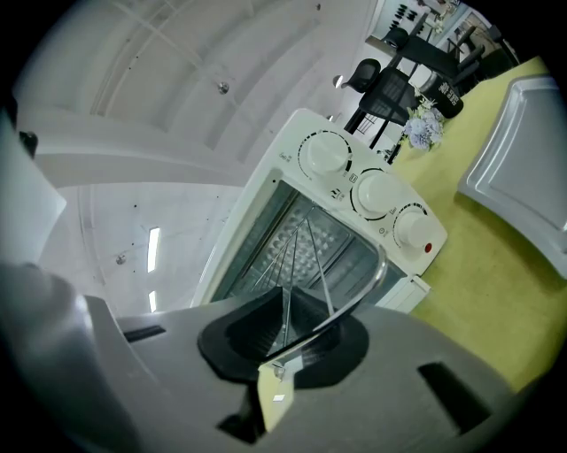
**Question:** How far from the toaster oven at (265, 191) is the point at (280, 258), in centimeters? Format: JSON
**Answer:** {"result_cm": 32.3}

**Question:** which one closer to camera, the toaster oven at (265, 191) or the point at (280, 258)? Format: JSON
**Answer:** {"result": "toaster oven at (265, 191)"}

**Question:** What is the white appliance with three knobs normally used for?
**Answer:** Baking or toasting food

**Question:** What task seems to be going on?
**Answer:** Opening or closing the oven door

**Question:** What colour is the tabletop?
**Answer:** The tabletop is yellow-green.

